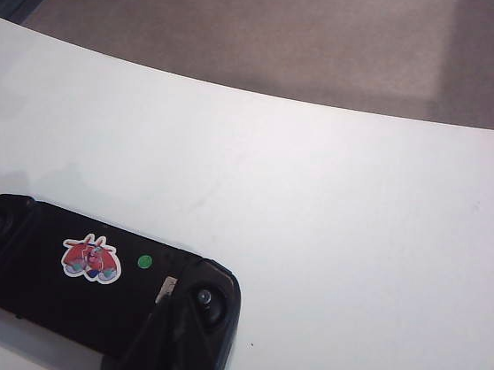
- What width must the gripper clear to close on the red sticker, in centimeters?
= 4.0
- Camera distance of the remote control, in centimeters?
= 26.7
- So how far away from us is the round stick in this picture, in centimeters?
= 24.3
- Estimate the true distance between the remote control at (78, 286) and the red sticker at (91, 259). (in centimeters)
= 1.9
- Please tell me the depth of the red sticker as seen from the camera. (in centimeters)
= 27.8
